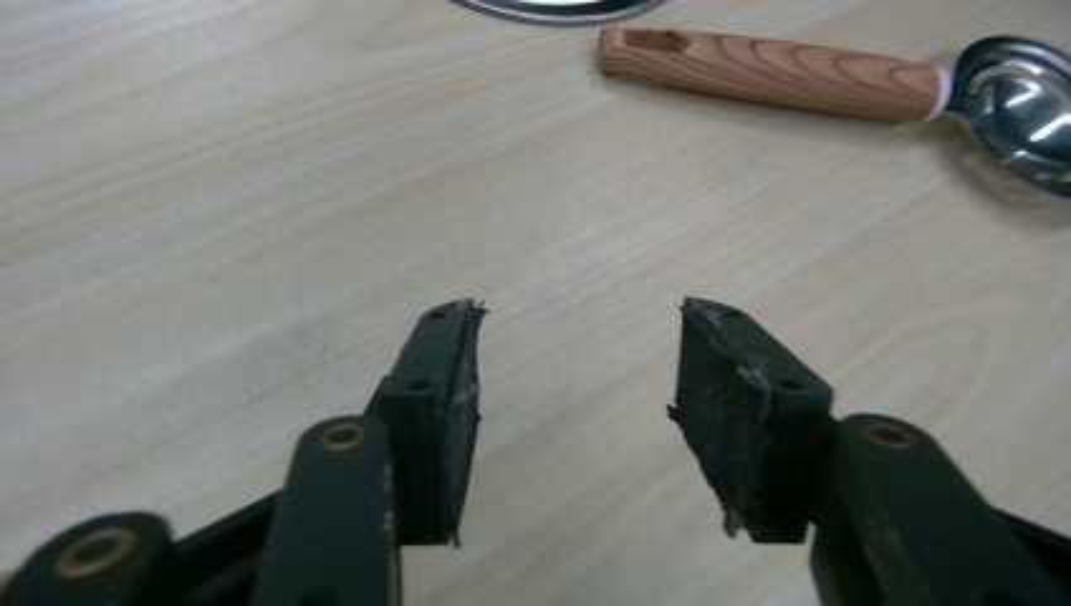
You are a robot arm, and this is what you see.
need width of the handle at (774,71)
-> 2.0 centimeters.
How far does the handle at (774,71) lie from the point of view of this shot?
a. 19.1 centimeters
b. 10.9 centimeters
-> a
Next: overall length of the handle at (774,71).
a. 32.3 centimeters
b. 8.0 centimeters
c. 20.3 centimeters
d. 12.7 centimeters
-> d
